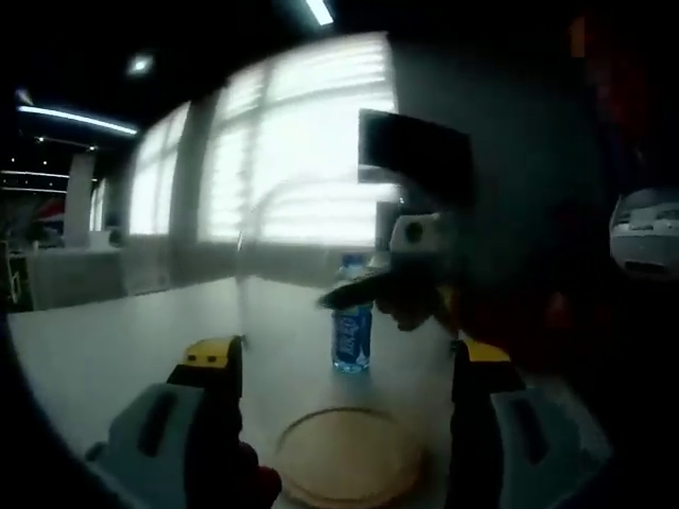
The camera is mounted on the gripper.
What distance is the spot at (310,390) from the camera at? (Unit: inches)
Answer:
~11.6 in
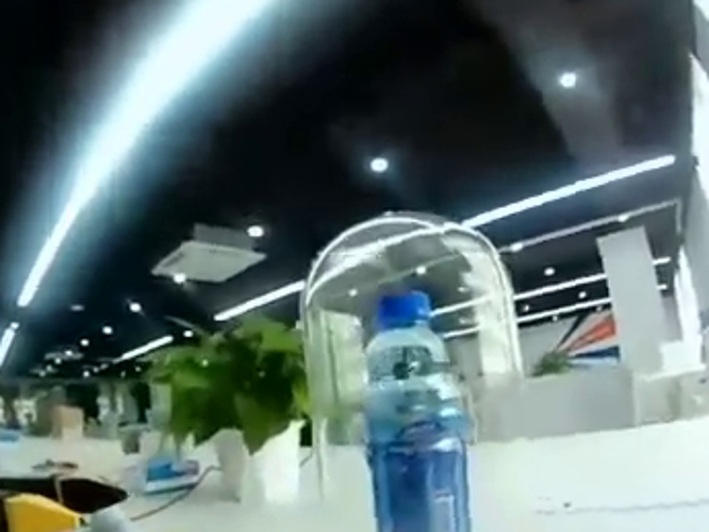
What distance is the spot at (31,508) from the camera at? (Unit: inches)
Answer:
~6.1 in
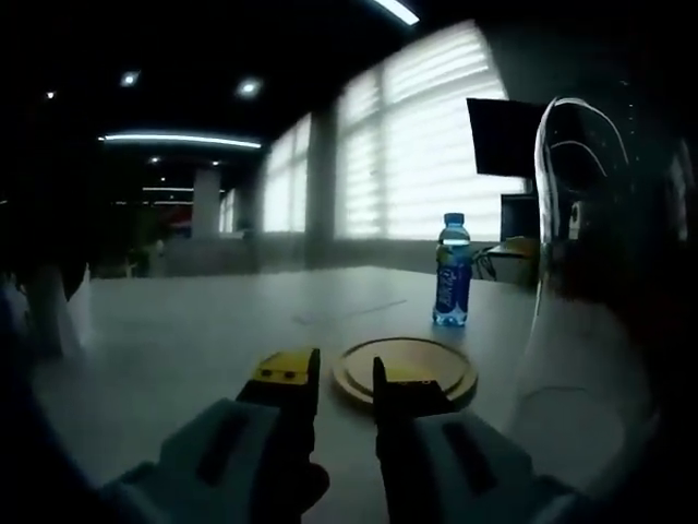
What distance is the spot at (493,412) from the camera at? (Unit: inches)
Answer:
~5.9 in
